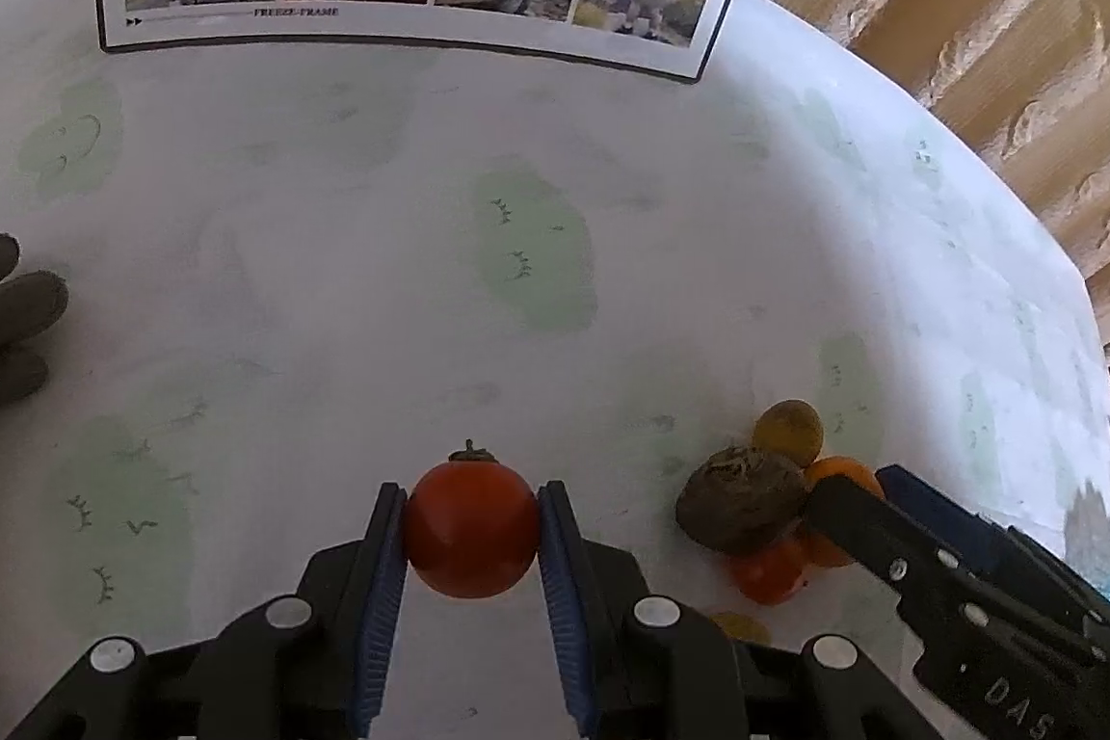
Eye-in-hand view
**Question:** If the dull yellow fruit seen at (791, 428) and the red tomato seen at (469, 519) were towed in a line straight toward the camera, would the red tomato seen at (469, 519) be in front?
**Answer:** Yes

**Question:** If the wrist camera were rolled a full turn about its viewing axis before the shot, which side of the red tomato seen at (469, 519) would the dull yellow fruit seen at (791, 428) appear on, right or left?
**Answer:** Right

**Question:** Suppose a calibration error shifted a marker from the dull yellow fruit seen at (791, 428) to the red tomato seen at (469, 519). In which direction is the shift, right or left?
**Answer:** Left

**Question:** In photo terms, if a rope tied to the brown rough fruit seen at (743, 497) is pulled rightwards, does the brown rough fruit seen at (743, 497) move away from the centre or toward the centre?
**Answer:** Away from the centre

